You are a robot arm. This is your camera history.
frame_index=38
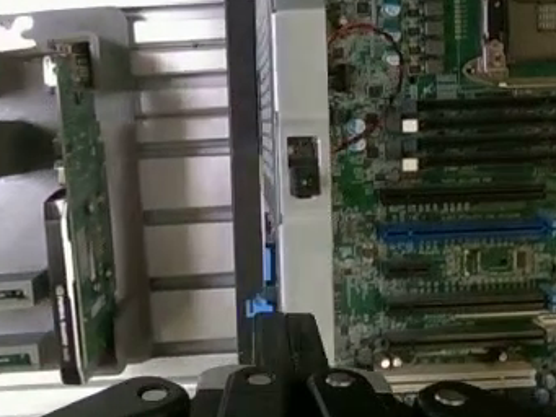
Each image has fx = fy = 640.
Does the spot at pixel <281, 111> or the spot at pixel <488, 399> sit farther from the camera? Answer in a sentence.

I'd go with the spot at pixel <281, 111>.

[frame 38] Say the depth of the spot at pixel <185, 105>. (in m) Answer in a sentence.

Its depth is about 0.375 m.

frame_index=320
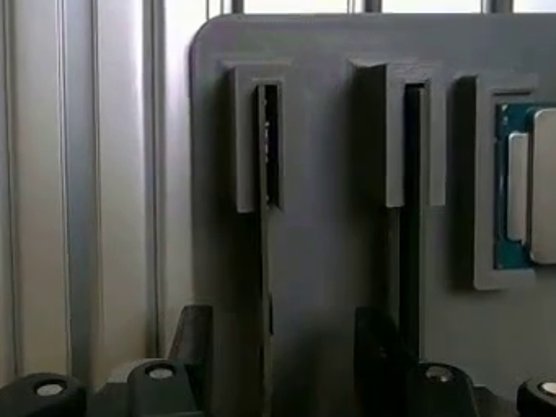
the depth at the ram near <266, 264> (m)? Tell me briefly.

0.172 m, roughly.

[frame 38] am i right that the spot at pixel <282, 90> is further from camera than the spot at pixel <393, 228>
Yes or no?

No.

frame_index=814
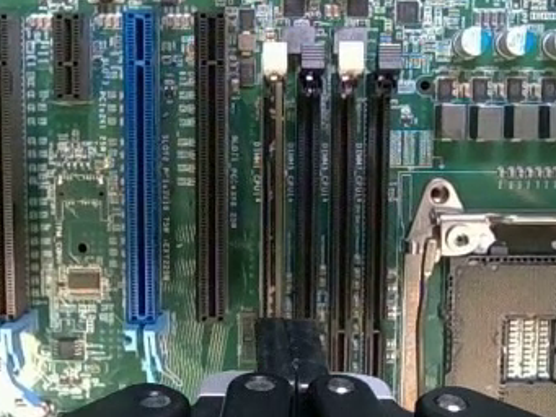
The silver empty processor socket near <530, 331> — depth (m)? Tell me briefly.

Roughly 0.203 m from the viewpoint.

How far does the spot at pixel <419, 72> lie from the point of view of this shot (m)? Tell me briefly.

0.192 m from the camera.

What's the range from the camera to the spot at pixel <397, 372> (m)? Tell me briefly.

0.203 m from the camera.

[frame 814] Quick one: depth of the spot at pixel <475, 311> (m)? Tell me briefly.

0.201 m from the camera.

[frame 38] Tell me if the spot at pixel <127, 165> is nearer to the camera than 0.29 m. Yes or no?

No.

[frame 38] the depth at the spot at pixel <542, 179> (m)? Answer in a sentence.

It's 0.370 m away.

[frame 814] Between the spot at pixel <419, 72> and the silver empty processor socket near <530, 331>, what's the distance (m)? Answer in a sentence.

I'd say 0.086 m.

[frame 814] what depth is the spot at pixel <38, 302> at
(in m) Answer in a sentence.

The depth is 0.198 m.

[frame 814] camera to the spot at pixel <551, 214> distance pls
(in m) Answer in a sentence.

I'd say 0.197 m.

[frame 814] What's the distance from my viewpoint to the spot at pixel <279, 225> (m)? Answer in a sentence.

It's roughly 0.194 m from the lens.

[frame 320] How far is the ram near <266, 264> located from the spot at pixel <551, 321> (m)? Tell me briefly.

Approximately 0.089 m.

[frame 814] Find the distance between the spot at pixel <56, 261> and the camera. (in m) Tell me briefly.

Approximately 0.196 m.

